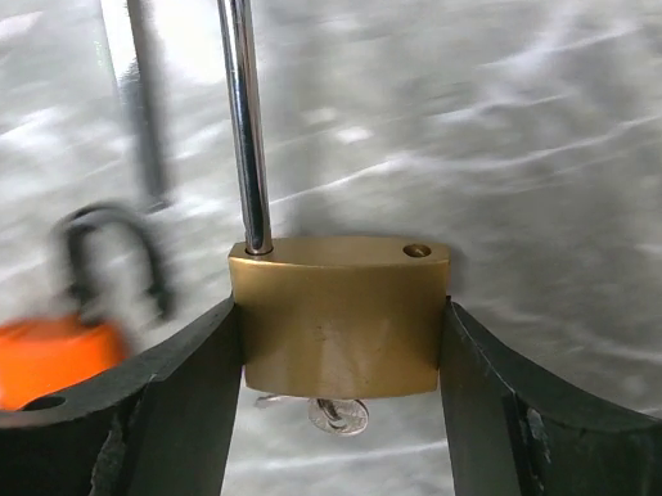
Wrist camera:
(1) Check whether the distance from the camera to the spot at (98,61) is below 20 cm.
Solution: yes
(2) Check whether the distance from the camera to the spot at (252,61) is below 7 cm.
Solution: no
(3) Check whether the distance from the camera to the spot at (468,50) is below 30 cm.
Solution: yes
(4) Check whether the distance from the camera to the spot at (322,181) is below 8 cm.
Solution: no
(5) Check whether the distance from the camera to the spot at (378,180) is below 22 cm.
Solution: yes
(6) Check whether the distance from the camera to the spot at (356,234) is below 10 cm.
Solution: no
